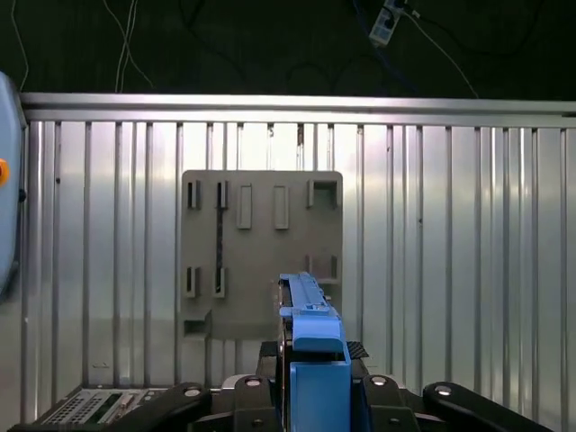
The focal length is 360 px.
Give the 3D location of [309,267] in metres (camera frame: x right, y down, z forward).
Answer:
(0.030, 0.061, 0.460)

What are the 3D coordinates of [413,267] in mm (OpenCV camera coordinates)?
(170, 64, 476)

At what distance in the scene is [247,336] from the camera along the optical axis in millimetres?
461

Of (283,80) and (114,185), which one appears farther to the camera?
(283,80)

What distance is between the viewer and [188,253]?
0.460 m

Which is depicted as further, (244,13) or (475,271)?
(244,13)

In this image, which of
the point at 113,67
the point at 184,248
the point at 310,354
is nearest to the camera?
the point at 310,354

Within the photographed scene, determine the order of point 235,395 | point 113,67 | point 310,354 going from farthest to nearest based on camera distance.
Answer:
point 113,67, point 310,354, point 235,395

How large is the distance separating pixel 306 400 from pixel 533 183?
1.652 ft

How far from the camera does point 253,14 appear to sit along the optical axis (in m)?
1.320

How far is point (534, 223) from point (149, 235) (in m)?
0.518

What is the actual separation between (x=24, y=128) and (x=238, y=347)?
1.284ft

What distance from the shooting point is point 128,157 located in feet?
1.534

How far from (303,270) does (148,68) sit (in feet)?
3.897

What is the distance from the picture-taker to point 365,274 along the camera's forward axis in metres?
0.474

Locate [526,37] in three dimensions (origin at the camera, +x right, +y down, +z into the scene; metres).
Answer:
(0.914, -0.695, 1.343)

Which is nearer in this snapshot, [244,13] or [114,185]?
[114,185]

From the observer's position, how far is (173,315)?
467mm

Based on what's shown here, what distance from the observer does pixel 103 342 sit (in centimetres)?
46.4

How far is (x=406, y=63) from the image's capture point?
4.351 ft

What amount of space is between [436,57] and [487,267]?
1126 millimetres

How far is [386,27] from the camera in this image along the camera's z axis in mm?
1316

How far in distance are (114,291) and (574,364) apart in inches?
24.60
